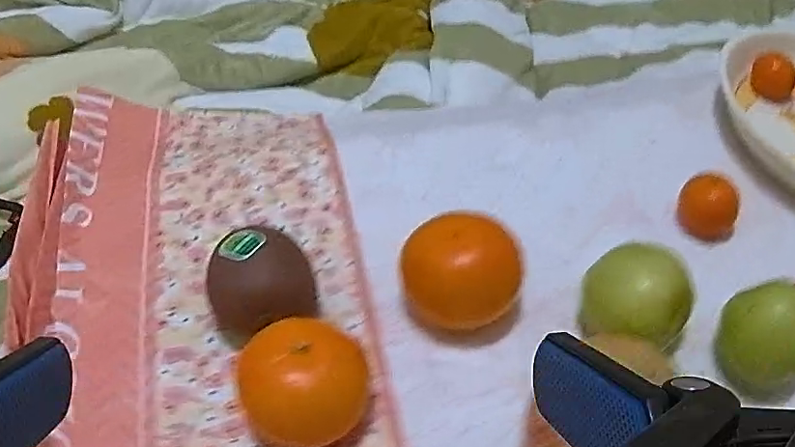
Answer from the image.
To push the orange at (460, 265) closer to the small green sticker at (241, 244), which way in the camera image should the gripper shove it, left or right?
left
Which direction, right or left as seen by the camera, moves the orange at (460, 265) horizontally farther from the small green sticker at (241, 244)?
right
